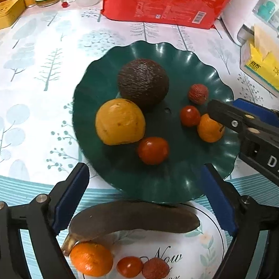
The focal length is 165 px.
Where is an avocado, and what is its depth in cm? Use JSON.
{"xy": [142, 82], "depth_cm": 17.8}
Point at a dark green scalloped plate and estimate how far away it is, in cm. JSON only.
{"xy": [194, 181], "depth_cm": 18.5}
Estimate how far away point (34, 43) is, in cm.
24.6
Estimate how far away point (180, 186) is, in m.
0.180
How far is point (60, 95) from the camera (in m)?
0.214
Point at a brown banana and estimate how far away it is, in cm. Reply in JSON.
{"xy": [133, 219], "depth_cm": 14.2}
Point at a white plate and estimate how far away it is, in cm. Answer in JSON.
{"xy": [210, 248], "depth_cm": 16.3}
